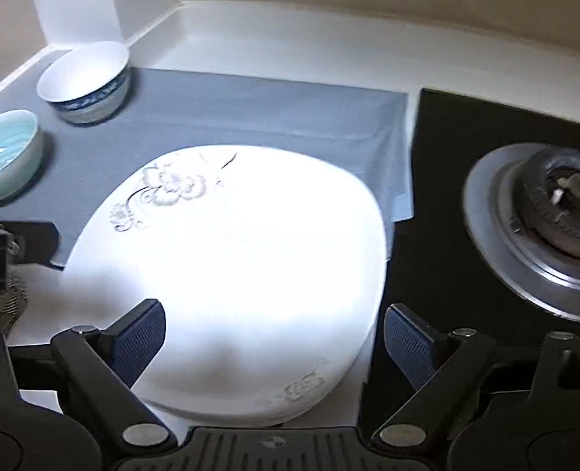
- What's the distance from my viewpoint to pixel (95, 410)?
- Close to 6.3cm.
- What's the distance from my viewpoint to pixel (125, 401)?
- Close to 6.6cm.
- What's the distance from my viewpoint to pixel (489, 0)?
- Close to 49.2cm.
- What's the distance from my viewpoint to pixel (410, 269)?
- Close to 35.2cm.
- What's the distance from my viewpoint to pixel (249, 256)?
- Close to 33.8cm.
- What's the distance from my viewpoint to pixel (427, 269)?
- Close to 35.0cm.
